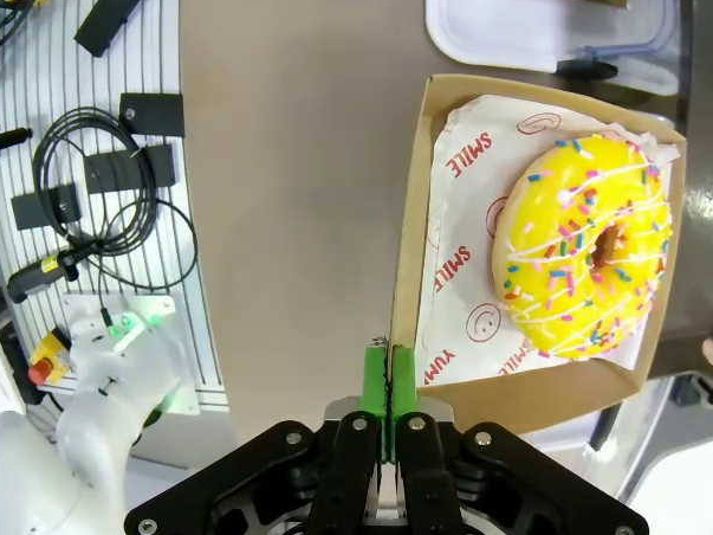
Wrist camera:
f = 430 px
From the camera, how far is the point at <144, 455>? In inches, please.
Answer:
67.7 inches
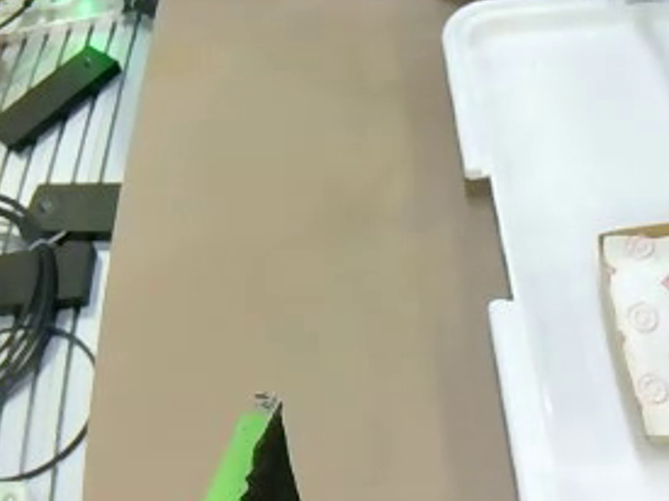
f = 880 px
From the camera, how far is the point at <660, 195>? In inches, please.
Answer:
20.8 inches
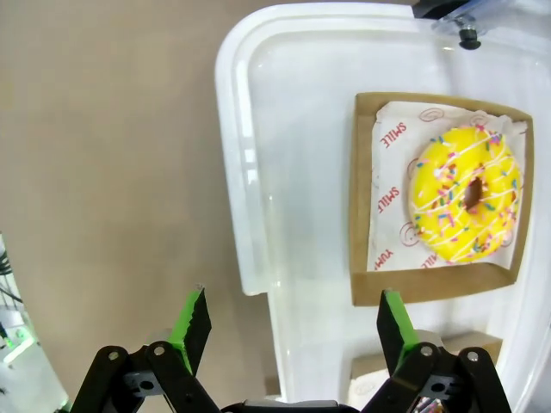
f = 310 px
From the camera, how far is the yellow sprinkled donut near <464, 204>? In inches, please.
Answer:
6.9 inches
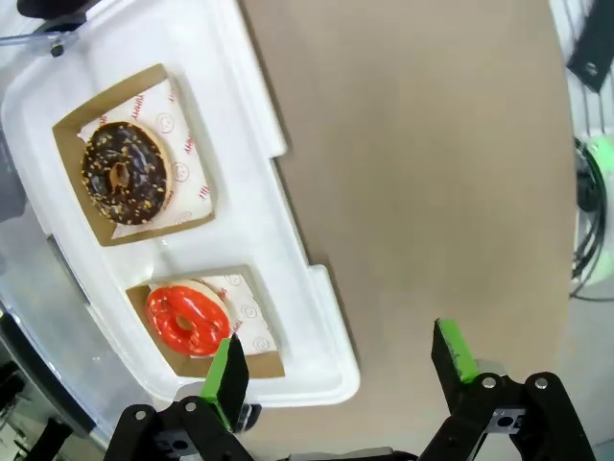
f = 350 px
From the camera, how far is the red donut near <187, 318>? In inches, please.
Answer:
12.6 inches
